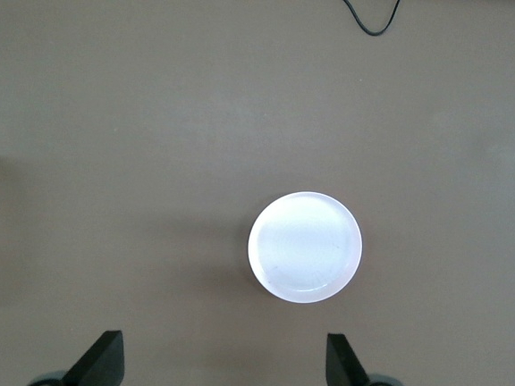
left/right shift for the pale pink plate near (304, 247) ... Right by 4.1 in
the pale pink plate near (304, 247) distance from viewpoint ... 22.7 in
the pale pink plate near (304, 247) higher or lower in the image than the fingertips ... Higher
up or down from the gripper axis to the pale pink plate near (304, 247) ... Down
